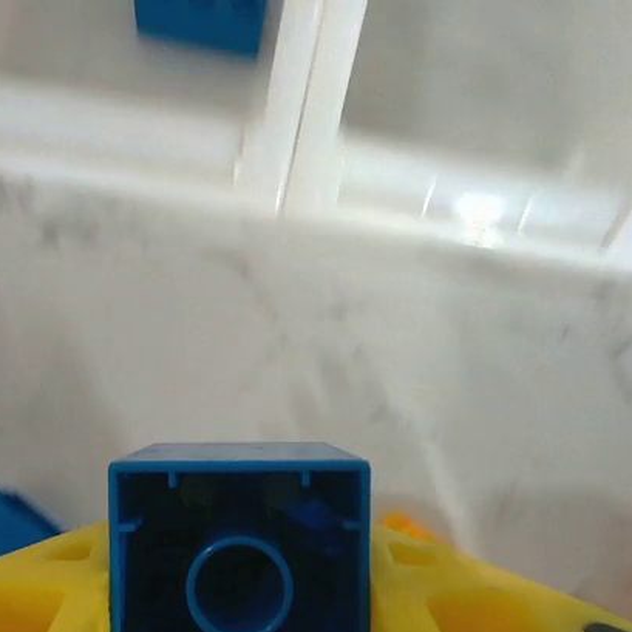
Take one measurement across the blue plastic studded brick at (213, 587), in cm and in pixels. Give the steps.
Actual size ≈ 3.2 cm
Endpoints: (112, 587), (368, 587)
Size in pixels = 368 − 112 = 256 px
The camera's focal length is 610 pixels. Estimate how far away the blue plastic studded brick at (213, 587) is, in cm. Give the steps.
Depth = focal length × actual size ÷ size in pixels = 610 × 3.2 ÷ 256 = 7.6 cm
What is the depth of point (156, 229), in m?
0.22
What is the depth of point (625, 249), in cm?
19.4
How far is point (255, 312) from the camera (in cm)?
21.5
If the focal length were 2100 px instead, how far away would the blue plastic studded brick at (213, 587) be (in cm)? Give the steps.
Depth = focal length × actual size ÷ size in pixels = 2100 × 3.2 ÷ 256 = 26.2 cm
